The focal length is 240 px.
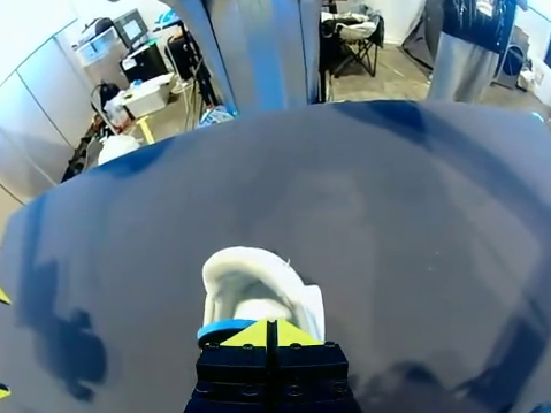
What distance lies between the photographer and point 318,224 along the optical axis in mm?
262

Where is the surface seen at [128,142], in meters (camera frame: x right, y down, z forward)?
(-1.069, -0.493, 1.504)

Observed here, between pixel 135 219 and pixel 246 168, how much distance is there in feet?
0.575

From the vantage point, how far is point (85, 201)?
34.8 centimetres

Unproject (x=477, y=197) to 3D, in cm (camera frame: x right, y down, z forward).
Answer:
(27.8, -2.0, 24.9)

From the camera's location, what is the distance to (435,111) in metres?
0.352

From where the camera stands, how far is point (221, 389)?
0.062 metres

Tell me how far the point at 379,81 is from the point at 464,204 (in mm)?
1977

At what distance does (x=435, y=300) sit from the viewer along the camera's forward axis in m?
0.196

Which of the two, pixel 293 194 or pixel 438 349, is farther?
pixel 293 194

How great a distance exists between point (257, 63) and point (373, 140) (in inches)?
16.28

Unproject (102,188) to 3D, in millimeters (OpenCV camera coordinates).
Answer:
(-308, -40, 356)

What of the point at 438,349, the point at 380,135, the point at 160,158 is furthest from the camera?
the point at 160,158

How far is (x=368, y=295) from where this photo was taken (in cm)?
21.3

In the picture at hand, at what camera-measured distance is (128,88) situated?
198.8 cm

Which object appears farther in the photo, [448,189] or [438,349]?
[448,189]

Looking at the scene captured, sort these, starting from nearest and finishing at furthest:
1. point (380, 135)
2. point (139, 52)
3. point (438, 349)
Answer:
point (438, 349), point (380, 135), point (139, 52)

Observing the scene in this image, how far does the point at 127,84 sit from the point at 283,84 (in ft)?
7.567

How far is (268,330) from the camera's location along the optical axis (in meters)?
0.097

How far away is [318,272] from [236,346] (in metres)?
0.165

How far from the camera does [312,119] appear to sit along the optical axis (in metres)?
0.362

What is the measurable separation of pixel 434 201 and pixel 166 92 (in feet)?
7.732

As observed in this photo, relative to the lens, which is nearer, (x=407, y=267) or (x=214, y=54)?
(x=407, y=267)
